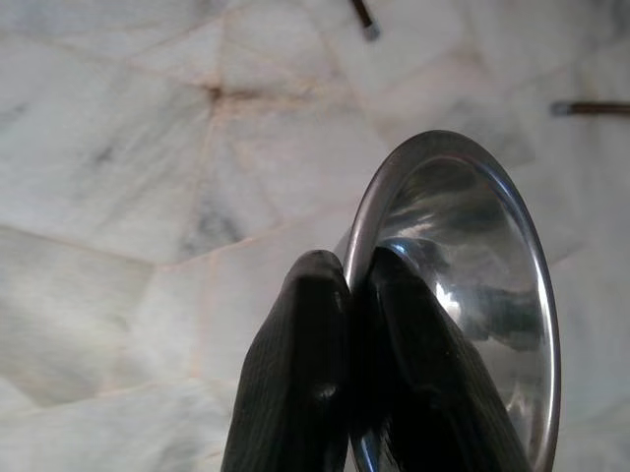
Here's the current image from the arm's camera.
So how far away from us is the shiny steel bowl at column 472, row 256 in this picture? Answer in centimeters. roughly 16.3 cm
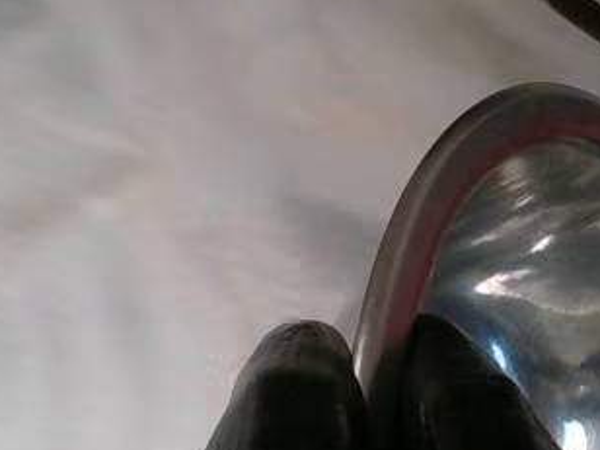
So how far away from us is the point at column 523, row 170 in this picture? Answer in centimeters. roughly 13.6 cm
